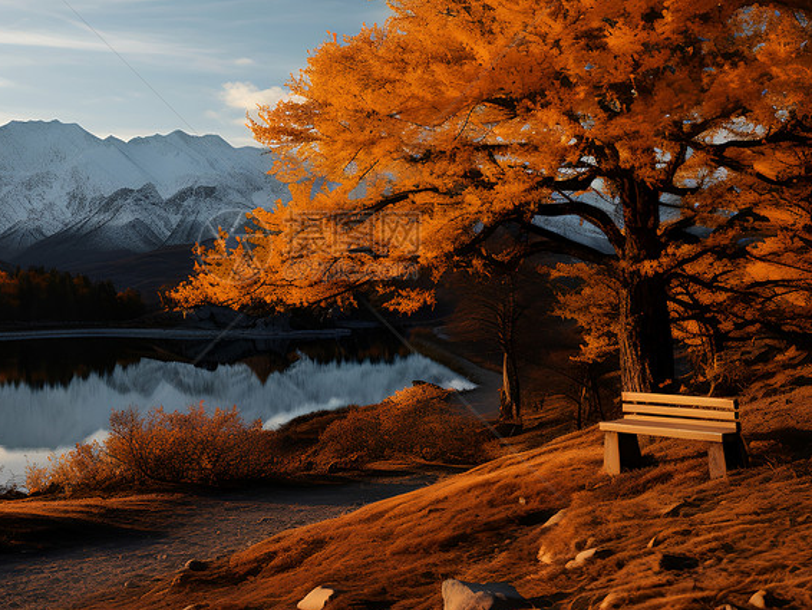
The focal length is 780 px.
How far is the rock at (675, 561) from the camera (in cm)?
608.2
